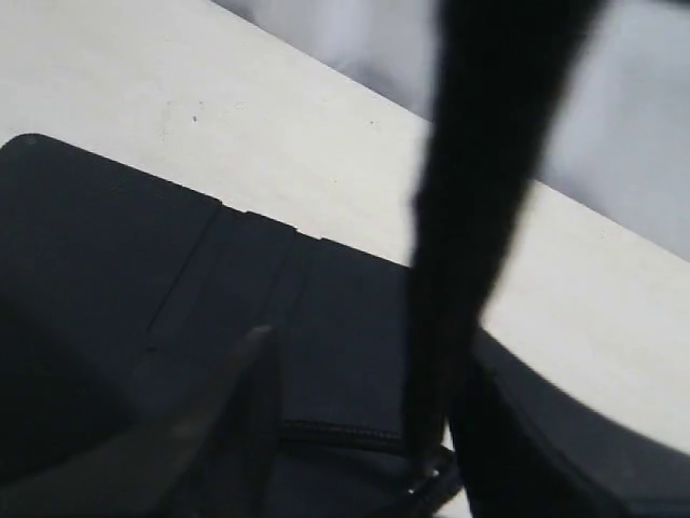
1. Quick one: depth of the case at (129, 270)?
Approximately 22.5 cm
2. Quick one: depth of the point at (607, 62)?
Approximately 38.8 cm
3. I need the actual distance from the point at (607, 62) to the case at (129, 270), not the on-screen one.
Approximately 35.3 cm
4. what's the real distance the point at (575, 287) to the point at (367, 25)
Approximately 27.4 cm
5. Depth-wise, how much farther is the point at (367, 25) than the point at (559, 263)?
Approximately 6.6 cm
6. How far off is the point at (638, 63) from whoever took this picture?
Approximately 37.8 cm
7. please estimate depth for the point at (575, 287)
Approximately 38.2 cm
8. distance from the point at (559, 263) to the point at (638, 63)?
Approximately 15.1 cm
